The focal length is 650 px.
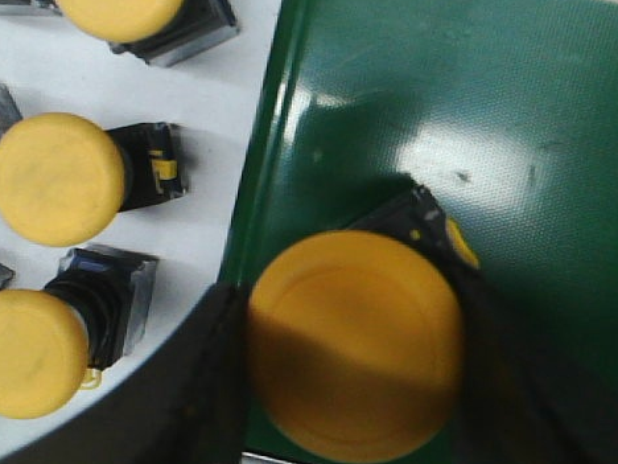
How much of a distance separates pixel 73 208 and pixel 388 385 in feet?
0.40

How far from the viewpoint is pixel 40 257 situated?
272mm

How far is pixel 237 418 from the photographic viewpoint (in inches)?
4.20

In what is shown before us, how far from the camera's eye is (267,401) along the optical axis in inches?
4.37

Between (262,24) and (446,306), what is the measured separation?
178 mm

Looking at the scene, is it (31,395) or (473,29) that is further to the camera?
(31,395)

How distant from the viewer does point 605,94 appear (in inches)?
6.74

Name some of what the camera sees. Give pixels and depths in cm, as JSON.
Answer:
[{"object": "green belt", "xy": [584, 155], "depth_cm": 17.4}, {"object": "yellow button", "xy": [354, 347], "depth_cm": 10.6}]

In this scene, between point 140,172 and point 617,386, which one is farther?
point 140,172

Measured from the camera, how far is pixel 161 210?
0.27 m

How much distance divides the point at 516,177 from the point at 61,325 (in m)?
0.14

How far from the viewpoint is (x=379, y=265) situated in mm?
107

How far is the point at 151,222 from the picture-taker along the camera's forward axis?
0.27m

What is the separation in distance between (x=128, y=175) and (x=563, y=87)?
0.14m

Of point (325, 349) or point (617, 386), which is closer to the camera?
point (325, 349)

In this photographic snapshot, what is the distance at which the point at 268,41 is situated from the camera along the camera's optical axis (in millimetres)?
254

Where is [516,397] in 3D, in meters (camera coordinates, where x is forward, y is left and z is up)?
(0.085, -0.027, -0.021)

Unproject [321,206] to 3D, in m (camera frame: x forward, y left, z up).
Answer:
(0.182, -0.004, 0.007)
